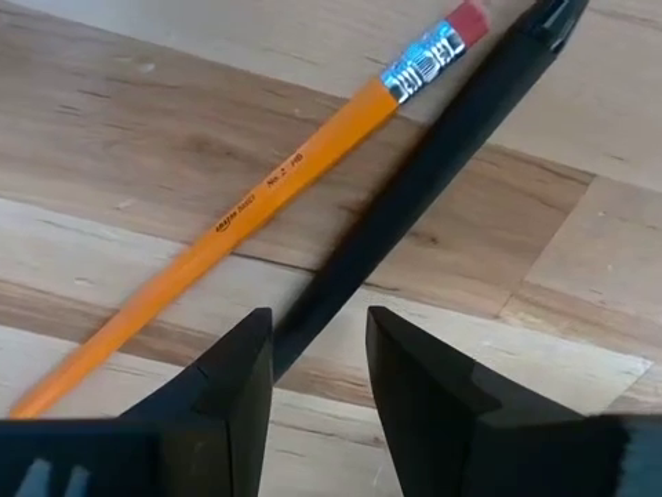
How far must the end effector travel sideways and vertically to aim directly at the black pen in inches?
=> right by 0.8 inches and up by 1.5 inches
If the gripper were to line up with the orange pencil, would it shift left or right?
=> left
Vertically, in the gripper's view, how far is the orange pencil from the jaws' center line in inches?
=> up by 1.0 inches
